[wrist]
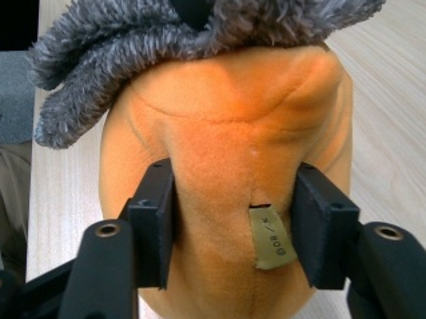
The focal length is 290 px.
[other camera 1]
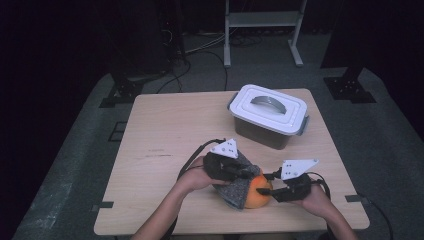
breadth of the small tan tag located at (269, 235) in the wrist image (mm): 11
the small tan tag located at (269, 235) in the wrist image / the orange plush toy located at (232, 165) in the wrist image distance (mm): 22
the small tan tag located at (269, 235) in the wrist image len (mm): 17
